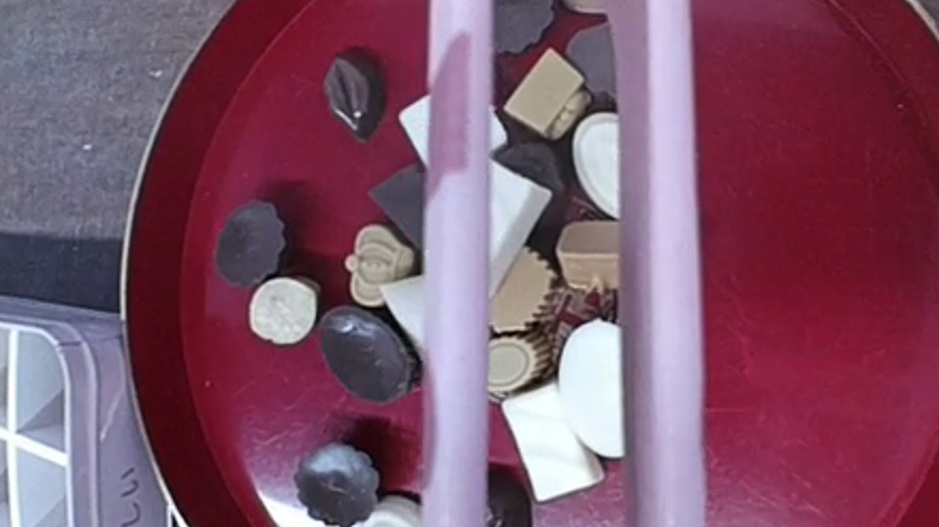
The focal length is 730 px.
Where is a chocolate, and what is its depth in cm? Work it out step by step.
Position in the image: (372, 359)
Edge pixels: (330, 311), (402, 396)
Size in pixels = √((402 - 330)² + (396 - 311)²) = 111 px
Real size ≈ 3.6 cm
Depth = focal length · real size / size in pixels = 730 · 3.6 / 111 = 23.7 cm
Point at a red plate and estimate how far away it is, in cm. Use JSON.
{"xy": [865, 291], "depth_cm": 21.3}
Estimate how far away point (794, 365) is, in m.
0.22
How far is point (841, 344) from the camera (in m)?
0.21
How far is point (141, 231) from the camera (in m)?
0.23
